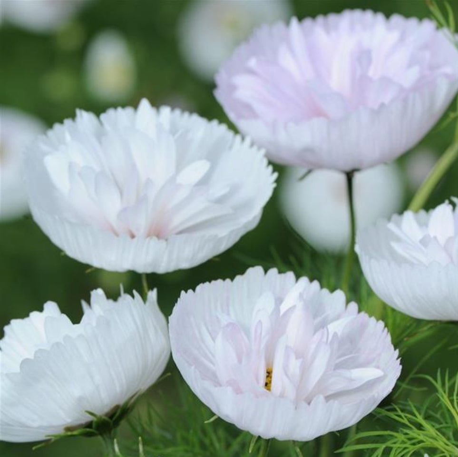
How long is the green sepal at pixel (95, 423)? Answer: 27 millimeters
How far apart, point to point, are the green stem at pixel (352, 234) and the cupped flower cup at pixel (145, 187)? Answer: 58 millimeters
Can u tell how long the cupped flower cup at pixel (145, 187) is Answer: 61 millimeters
